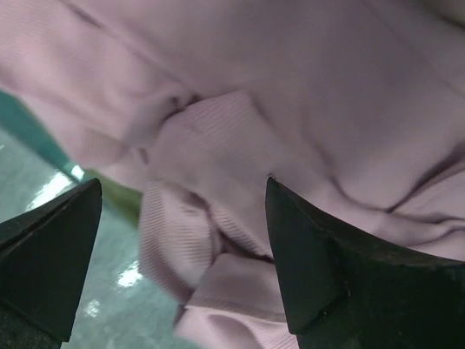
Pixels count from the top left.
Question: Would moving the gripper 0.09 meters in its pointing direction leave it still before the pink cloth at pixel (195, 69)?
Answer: No

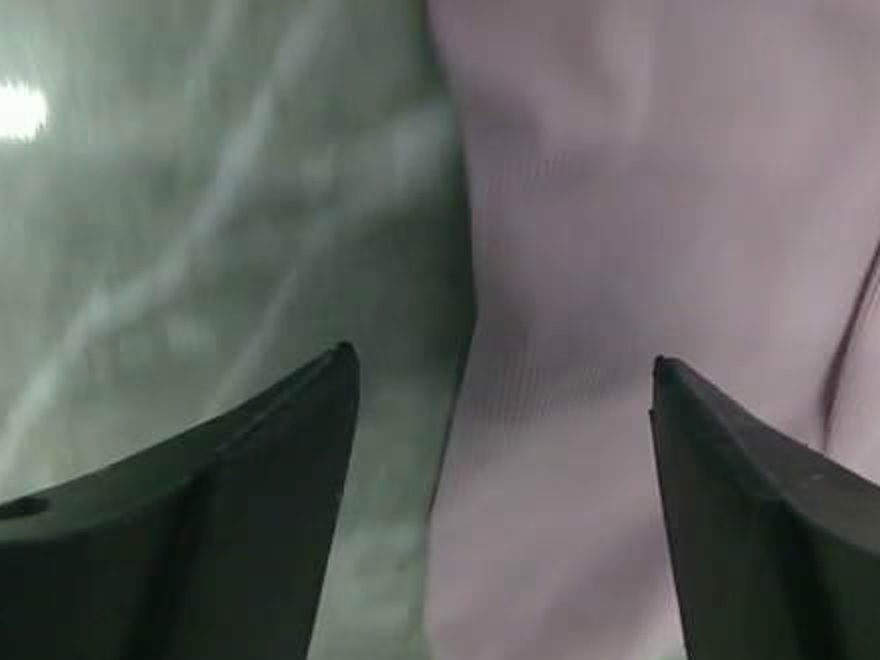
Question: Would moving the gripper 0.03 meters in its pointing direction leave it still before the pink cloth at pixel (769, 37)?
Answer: Yes

